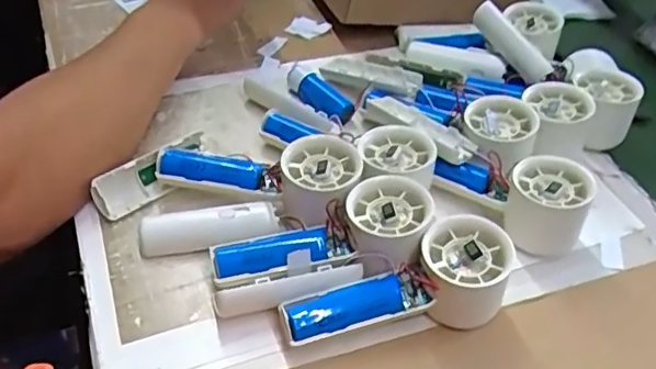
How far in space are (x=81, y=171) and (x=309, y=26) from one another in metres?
0.310

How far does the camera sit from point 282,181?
1.481 ft

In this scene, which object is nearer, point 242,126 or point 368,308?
point 368,308

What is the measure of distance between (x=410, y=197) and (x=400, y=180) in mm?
14

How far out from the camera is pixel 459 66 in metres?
0.594

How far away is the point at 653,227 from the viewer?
1.631 ft

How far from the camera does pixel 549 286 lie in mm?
447

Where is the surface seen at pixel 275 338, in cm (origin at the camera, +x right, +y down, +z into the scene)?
(-3.3, 9.8, 39.5)

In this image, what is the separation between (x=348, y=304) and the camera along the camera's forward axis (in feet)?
1.301

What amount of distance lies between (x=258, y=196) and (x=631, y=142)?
0.356 m

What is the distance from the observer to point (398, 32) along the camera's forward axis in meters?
0.647

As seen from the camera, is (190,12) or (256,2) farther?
(256,2)

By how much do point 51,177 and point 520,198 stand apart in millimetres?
326

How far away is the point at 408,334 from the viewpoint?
0.407 meters

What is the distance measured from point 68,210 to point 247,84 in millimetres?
198

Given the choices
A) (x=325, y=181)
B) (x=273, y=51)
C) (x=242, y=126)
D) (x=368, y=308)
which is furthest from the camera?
(x=273, y=51)

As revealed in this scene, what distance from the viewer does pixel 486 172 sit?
48.5 cm

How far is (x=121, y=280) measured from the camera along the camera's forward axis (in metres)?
0.415

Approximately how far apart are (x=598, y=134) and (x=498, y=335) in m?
0.227

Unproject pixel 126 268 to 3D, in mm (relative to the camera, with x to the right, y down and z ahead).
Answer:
(-137, 57, 425)

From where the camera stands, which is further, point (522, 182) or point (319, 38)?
point (319, 38)

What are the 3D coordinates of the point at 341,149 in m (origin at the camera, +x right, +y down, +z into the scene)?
(0.010, -0.025, 0.454)

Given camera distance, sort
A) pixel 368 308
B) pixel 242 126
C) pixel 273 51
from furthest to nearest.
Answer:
pixel 273 51
pixel 242 126
pixel 368 308
